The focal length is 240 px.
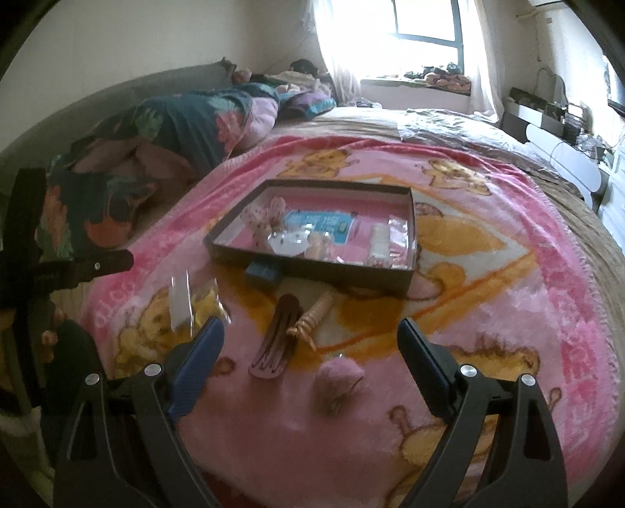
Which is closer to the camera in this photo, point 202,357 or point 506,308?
point 202,357

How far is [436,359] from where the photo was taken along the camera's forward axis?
0.078m

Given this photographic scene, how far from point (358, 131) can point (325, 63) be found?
77.96 inches

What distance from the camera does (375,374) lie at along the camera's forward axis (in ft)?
0.667

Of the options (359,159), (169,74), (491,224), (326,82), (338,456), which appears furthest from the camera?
(326,82)

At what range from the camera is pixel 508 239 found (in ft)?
1.042

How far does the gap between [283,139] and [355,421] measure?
0.838m

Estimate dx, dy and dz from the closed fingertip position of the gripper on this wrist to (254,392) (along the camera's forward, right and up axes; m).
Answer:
(0.070, -0.054, -0.093)

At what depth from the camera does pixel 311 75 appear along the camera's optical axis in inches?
82.27

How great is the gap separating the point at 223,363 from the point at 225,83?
7.268ft

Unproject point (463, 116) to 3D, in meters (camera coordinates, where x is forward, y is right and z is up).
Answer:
(1.241, 1.105, 1.009)

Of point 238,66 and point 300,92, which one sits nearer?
point 300,92

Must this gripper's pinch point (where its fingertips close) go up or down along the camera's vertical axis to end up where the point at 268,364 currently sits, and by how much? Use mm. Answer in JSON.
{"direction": "down", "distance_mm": 65}

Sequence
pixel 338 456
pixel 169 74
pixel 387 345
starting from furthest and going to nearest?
pixel 169 74, pixel 387 345, pixel 338 456

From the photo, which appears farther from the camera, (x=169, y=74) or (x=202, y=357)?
(x=169, y=74)

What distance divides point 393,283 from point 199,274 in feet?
0.914

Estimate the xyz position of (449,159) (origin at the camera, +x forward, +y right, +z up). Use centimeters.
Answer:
(59.7, 42.6, 29.7)

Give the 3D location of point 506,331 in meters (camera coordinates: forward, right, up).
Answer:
(0.203, 0.233, -0.089)

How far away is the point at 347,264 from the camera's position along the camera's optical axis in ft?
0.893

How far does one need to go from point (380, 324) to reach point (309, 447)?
5.82 inches

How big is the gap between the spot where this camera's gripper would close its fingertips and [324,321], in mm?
135

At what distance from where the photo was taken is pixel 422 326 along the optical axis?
238mm

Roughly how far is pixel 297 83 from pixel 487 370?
249.3cm

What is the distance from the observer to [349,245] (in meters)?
0.352

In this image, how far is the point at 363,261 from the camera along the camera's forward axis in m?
0.324

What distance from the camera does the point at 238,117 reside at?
2.120 feet

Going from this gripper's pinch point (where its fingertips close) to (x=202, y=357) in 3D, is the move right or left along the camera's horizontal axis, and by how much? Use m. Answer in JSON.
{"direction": "left", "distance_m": 0.048}
